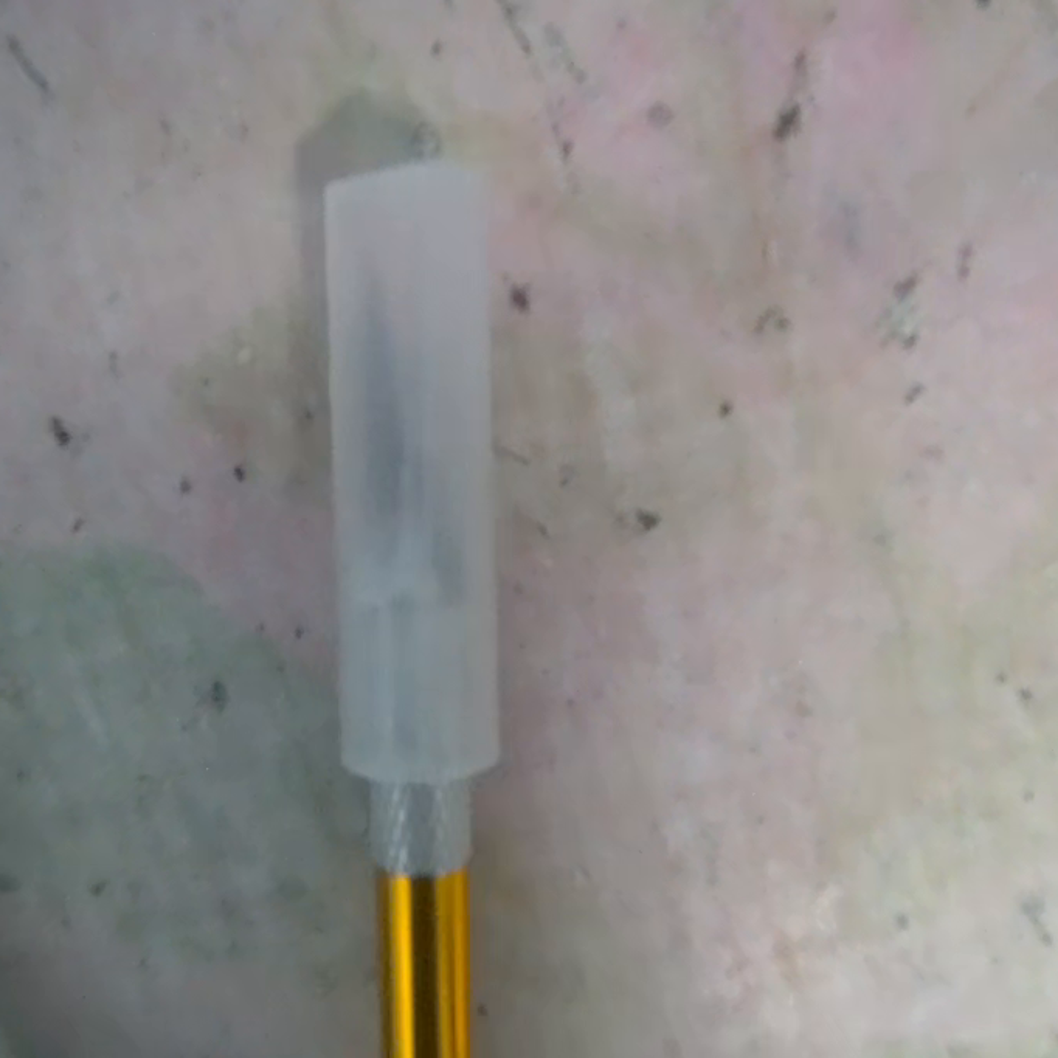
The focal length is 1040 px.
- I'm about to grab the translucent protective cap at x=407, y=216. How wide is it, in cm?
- 1.2 centimetres
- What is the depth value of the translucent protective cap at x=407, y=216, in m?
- 0.076 metres
